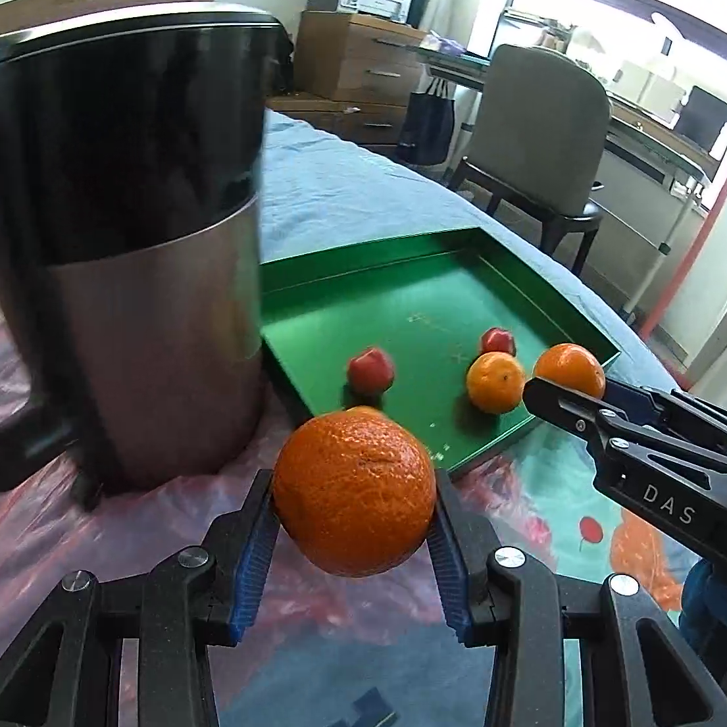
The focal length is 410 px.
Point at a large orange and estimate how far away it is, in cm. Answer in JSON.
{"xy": [354, 489], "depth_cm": 8.8}
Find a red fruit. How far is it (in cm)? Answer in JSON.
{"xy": [370, 373], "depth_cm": 26.5}
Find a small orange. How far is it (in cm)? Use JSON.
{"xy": [497, 376], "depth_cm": 26.9}
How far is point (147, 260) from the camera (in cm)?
11.9
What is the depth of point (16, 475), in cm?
11.0
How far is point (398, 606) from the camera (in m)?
0.18
